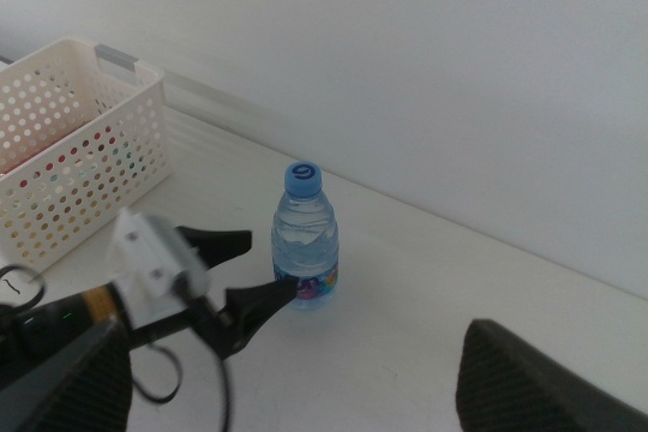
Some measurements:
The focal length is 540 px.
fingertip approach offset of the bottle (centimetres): 33
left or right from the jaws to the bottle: right
